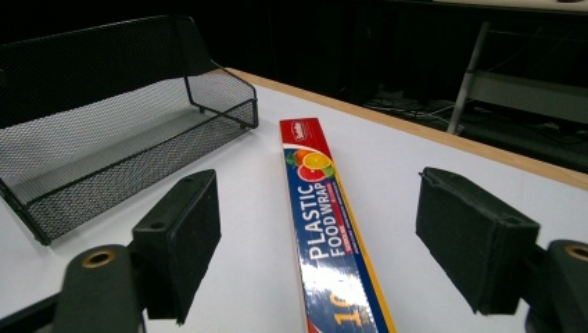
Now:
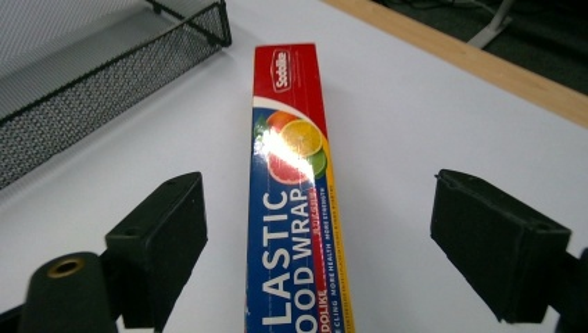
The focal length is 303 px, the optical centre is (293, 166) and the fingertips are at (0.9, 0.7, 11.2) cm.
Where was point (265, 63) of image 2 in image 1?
[287, 127]
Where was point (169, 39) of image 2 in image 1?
[211, 124]
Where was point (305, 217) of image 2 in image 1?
[325, 195]
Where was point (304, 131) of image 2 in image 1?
[317, 157]
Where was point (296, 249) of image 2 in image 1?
[323, 209]
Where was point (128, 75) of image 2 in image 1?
[180, 147]
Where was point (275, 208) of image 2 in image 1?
[306, 193]
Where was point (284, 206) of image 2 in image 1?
[312, 191]
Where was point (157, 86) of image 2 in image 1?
[203, 153]
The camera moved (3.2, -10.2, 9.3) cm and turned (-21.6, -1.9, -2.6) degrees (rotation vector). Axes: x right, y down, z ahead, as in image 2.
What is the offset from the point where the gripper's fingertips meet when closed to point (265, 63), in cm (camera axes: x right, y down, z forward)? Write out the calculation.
Same point in image 1: (287, 127)
Lens distortion: small
With the camera's turn undone = (287, 127) rotated by (21.6, 1.9, 2.6) degrees = (302, -2)
Disparity in y = -2 − 63 = -65 px
Pixels from centre = -2 − 166 = -168 px
Depth = (focal length × move down − pixels from centre × move ahead) / disparity = (303 × (-10.2) − (-168) × 9.3) / (-65) = (-3090.6 − (-1562.4)) / (-65) = -1528.2 / (-65) = 23.5 cm
Right of the camera = (x − centre x) × depth / focal length = (265 − 293) × 23.5 / 303 = -2.2 cm
Down from the camera = (y − centre y) × depth / focal length = (63 − 166) × 23.5 / 303 = -8.0 cm
From the fingertips = (right, down, depth) − fingertips = (-2.2, -8.0, 23.5) − (0.9, 0.7, 11.2) = (-3.1, -8.7, 12.3) cm
Between the fingers? no
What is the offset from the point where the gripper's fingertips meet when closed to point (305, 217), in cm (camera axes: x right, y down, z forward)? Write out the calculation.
Same point in image 1: (325, 195)
Lens distortion: small
With the camera's turn undone = (325, 195) rotated by (21.6, 1.9, 2.6) degrees = (338, 80)
Disparity in y = 80 − 217 = -137 px
Pixels from centre = 80 − 166 = -86 px
Depth = (focal length × move down − pixels from centre × move ahead) / disparity = (303 × (-10.2) − (-86) × 9.3) / (-137) = (-3090.6 − (-799.8)) / (-137) = -2290.8 / (-137) = 16.7 cm
Right of the camera = (x − centre x) × depth / focal length = (305 − 293) × 16.7 / 303 = 0.7 cm
Down from the camera = (y − centre y) × depth / focal length = (217 − 166) × 16.7 / 303 = 2.8 cm
From the fingertips = (right, down, depth) − fingertips = (0.7, 2.8, 16.7) − (0.9, 0.7, 11.2) = (-0.2, 2.1, 5.5) cm
Between the fingers? no
